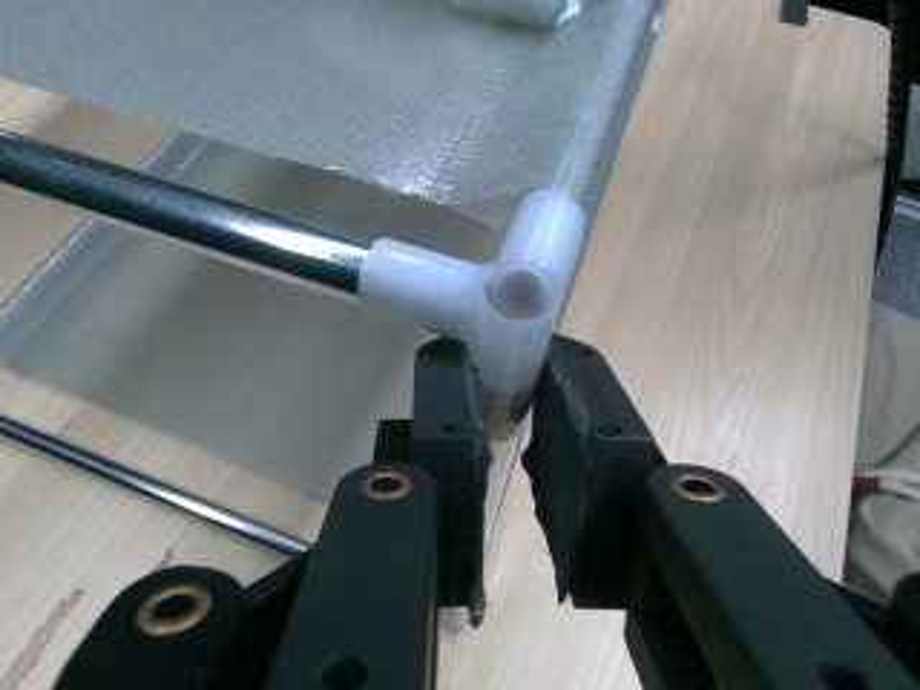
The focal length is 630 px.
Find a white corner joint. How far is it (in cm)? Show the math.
Pixel: (493, 306)
Edge pixels: (445, 335), (577, 208)
Span in the image = sqrt((577 - 445)^2 + (335 - 208)^2) = 183 px
Real span: about 2.9 cm
Distance = focal length * real span / span in the image = 630 * 2.9 / 183 = 10.0 cm
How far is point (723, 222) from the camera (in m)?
0.384
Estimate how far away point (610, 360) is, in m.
0.327
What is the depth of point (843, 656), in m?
0.047
